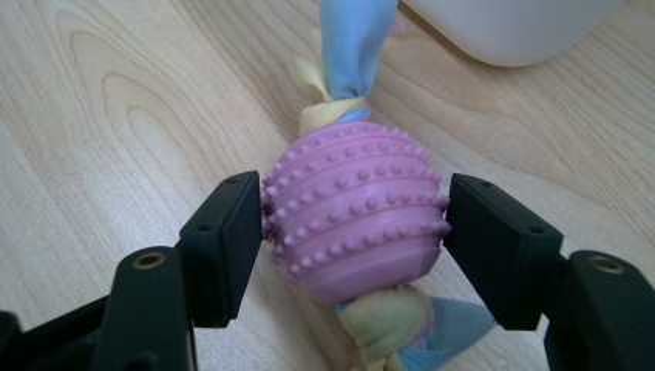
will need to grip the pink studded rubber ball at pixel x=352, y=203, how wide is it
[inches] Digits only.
1.9
